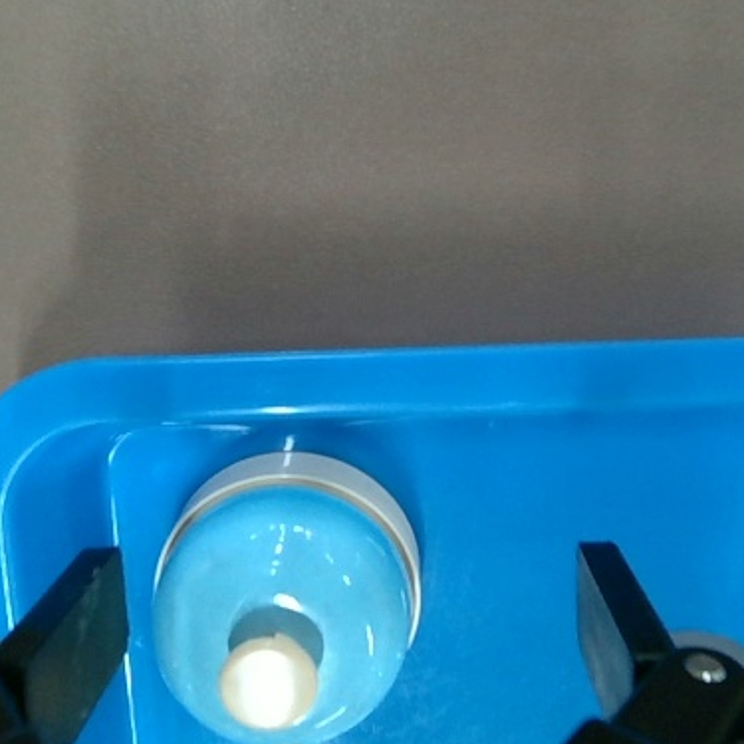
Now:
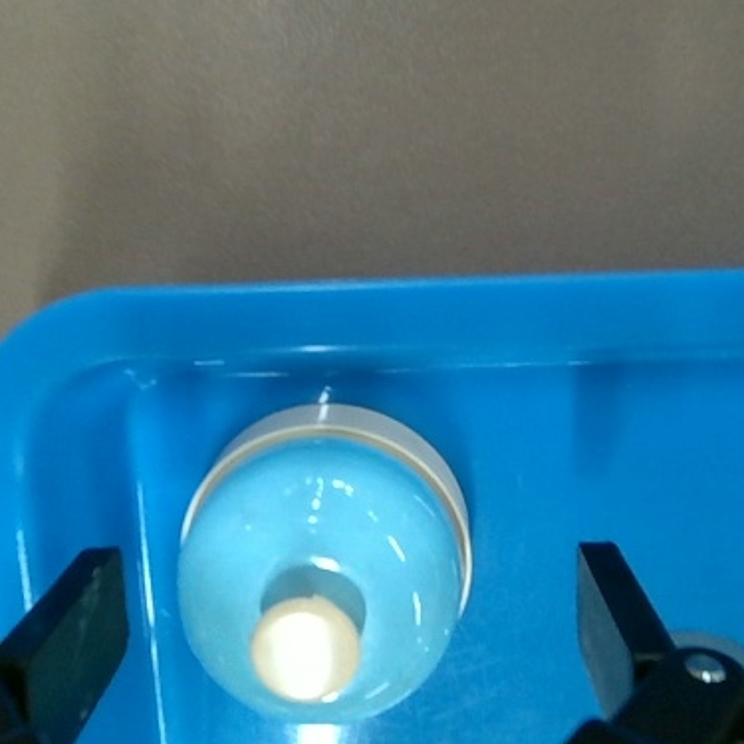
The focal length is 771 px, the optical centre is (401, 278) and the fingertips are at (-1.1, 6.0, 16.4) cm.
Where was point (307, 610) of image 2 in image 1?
[270, 648]
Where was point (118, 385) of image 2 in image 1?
[97, 439]
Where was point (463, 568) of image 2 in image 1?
[412, 601]
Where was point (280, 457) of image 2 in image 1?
[247, 505]
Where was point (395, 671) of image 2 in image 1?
[351, 697]
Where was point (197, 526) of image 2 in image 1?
[170, 567]
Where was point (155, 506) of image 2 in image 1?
[131, 545]
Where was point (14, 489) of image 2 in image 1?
[0, 536]
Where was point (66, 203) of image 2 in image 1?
[46, 269]
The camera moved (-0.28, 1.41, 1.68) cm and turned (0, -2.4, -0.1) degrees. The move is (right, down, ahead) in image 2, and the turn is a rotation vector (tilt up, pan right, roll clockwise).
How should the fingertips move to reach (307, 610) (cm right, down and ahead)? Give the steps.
Match in image 1: (270, 648)
Lens distortion: small
Corrected for the turn = (270, 648) rotated by (0, 2.4, 0.1) degrees = (302, 646)
Disparity in y = 646 - 610 = 36 px
Pixels from centre = 646 - 278 = 368 px
Depth = (focal length · move down - pixels from centre · move ahead) / disparity = (771 · 1.41 - 368 · 1.68) / 36 = (1087.11 - 618.24) / 36 = 468.87 / 36 = 13.0 cm
Right of the camera = (x - centre x) · depth / focal length = (307 - 401) · 13.0 / 771 = -1.6 cm
Down from the camera = (y - centre y) · depth / focal length = (610 - 278) · 13.0 / 771 = 5.6 cm
From the fingertips = (right, down, depth) - fingertips = (-1.6, 5.6, 13.0) - (-1.1, 6.0, 16.4) = (-0.5, -0.4, -3.4) cm
Would closing now pinch that exact spot? maybe
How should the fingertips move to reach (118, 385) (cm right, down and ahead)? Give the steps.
Match in image 1: (97, 439)
Lens distortion: small
Corrected for the turn = (97, 439) rotated by (0, 2.4, 0.1) degrees = (133, 436)
Disparity in y = 436 - 385 = 51 px
Pixels from centre = 436 - 278 = 158 px
Depth = (focal length · move down - pixels from centre · move ahead) / disparity = (771 · 1.41 - 158 · 1.68) / 51 = (1087.11 - 265.44) / 51 = 821.67 / 51 = 16.1 cm
Right of the camera = (x - centre x) · depth / focal length = (118 - 401) · 16.1 / 771 = -5.9 cm
Down from the camera = (y - centre y) · depth / focal length = (385 - 278) · 16.1 / 771 = 2.2 cm
From the fingertips = (right, down, depth) - fingertips = (-5.9, 2.2, 16.1) - (-1.1, 6.0, 16.4) = (-4.8, -3.8, -0.3) cm
Would closing now pinch that exact spot? no
